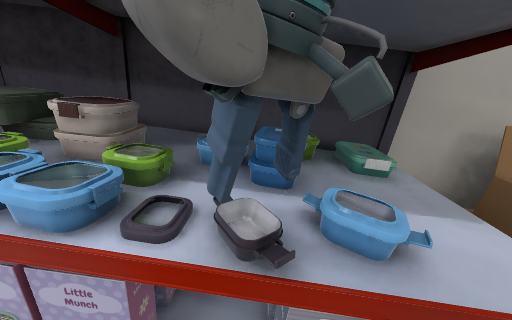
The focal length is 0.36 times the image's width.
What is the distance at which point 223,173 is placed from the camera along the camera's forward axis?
7.03 inches

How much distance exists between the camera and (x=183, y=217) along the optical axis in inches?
9.55

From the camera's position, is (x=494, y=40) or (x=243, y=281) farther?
(x=494, y=40)

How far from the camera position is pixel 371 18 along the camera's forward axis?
377 mm

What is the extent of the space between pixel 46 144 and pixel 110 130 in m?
0.184

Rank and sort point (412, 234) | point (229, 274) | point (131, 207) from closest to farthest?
1. point (229, 274)
2. point (412, 234)
3. point (131, 207)

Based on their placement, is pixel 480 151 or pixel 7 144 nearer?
pixel 7 144

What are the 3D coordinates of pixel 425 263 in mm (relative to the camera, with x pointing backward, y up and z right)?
(-234, -123, 201)

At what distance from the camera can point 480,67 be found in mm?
629

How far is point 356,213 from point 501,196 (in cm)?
67.8

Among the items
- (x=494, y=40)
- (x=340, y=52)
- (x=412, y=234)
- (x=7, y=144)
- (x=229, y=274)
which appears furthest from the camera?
(x=494, y=40)

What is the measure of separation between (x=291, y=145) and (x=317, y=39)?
0.376 feet

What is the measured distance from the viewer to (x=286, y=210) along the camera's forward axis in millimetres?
304

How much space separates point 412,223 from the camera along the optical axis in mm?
312

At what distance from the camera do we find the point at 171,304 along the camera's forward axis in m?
0.456

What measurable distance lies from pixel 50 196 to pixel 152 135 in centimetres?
42.5

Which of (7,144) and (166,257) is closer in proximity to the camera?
(166,257)

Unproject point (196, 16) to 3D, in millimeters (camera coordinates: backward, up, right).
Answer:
(-67, 49, -20)

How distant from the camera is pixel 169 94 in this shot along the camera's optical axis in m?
0.670

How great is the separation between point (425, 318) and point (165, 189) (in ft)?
1.155

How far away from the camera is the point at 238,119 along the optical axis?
0.141m

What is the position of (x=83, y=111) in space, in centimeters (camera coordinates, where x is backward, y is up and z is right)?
(-34.5, 8.5, -30.2)

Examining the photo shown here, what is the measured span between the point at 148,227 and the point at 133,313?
20.3 cm
